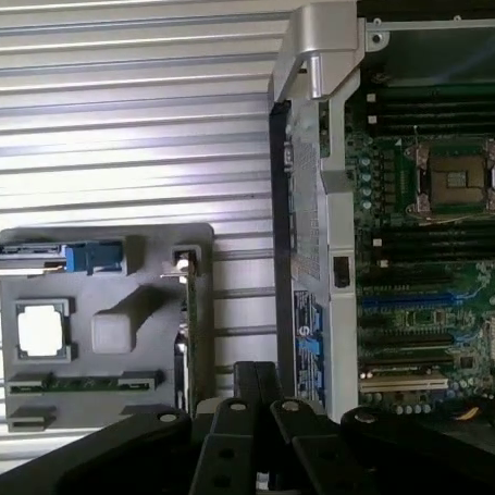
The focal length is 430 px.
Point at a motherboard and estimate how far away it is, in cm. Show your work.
Pixel: (458, 169)
Edge pixels: (445, 87), (449, 406)
Size in pixels = sqrt((449 - 445)^2 + (406 - 87)^2) = 319 px
Real size ≈ 31.2 cm
Distance = focal length * real size / size in pixels = 430 * 31.2 / 319 = 42.1 cm
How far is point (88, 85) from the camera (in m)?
0.431
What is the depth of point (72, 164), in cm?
43.7
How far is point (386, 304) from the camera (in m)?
0.420
